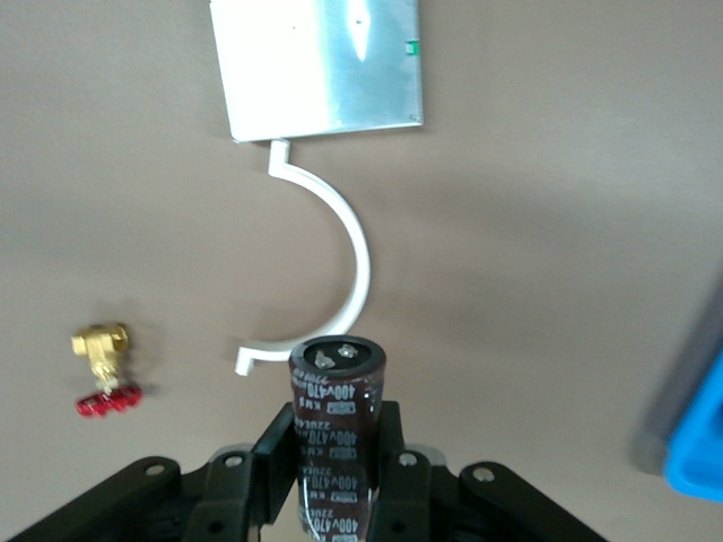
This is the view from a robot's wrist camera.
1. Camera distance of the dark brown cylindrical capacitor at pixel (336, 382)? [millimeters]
122mm
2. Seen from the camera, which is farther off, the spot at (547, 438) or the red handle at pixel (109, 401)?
the spot at (547, 438)
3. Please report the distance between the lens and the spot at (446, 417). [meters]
0.423m
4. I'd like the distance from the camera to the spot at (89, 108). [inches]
12.9in
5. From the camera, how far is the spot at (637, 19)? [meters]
0.317m
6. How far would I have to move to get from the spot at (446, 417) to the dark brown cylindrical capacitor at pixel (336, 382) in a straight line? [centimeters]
33.1cm
